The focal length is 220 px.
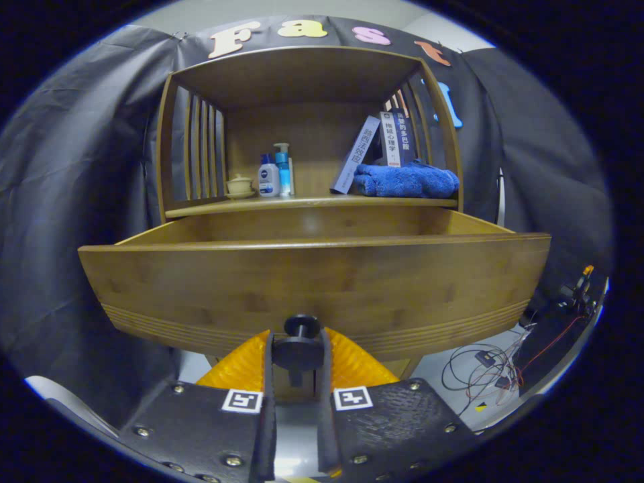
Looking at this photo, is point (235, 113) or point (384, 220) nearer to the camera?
point (384, 220)

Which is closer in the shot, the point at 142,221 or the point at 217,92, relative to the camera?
the point at 217,92

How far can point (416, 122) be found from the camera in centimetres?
42.3

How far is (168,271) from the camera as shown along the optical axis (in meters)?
0.143

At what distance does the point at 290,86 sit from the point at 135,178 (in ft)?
2.070

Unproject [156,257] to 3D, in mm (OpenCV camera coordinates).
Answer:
(-131, 14, 139)

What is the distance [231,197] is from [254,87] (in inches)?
14.96

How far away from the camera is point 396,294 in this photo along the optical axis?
15.1 centimetres

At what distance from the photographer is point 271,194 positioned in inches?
22.44

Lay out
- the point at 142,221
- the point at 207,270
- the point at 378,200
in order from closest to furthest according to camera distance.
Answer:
1. the point at 207,270
2. the point at 378,200
3. the point at 142,221

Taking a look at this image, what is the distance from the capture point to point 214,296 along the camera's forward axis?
0.149m

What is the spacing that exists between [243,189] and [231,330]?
49.9 centimetres

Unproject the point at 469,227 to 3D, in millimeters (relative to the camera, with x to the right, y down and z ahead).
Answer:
(223, -26, 277)

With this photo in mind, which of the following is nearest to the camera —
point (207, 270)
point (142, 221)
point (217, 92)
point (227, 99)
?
point (207, 270)

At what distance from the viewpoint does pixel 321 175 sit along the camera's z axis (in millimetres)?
659

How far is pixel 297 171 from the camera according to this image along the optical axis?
25.72 inches

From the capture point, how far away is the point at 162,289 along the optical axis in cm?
14.7

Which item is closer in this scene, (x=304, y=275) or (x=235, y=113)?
(x=304, y=275)

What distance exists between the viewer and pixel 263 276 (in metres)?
0.144

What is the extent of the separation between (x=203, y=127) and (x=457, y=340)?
0.709 m

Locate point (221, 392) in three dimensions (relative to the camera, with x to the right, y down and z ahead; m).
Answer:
(-0.037, 0.068, 0.060)

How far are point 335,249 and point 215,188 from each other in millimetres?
538

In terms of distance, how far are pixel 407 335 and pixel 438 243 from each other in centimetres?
9.3
